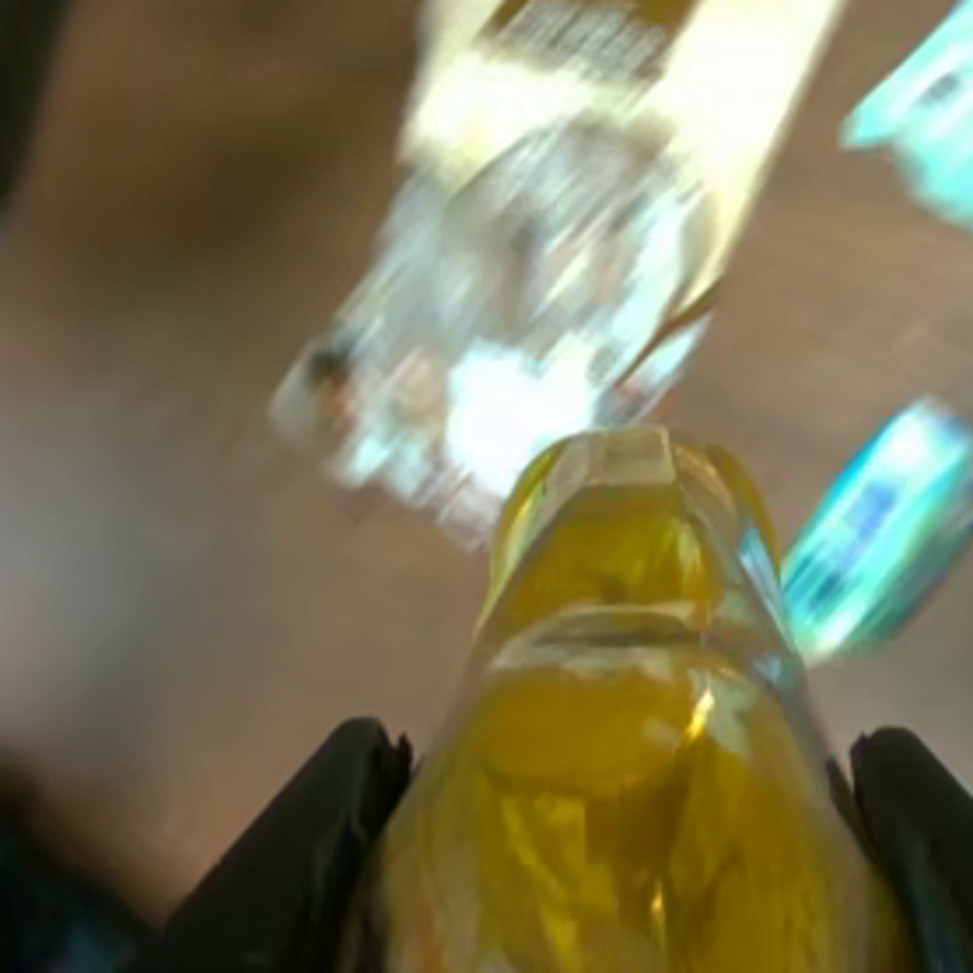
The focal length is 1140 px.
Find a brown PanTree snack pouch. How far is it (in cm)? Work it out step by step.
Location: (617, 40)
Edges: (404, 139), (718, 276)
Size in the image = sqrt((718 - 404)**2 + (276 - 139)**2) = 343 px
True size ~ 12.2 cm
Distance = focal length * true size / size in the image = 1140 * 12.2 / 343 = 40.5 cm
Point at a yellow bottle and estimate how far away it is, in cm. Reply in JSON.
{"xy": [617, 862], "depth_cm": 6.9}
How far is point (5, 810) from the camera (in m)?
0.519
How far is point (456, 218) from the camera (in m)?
0.399
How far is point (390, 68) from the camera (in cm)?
47.7
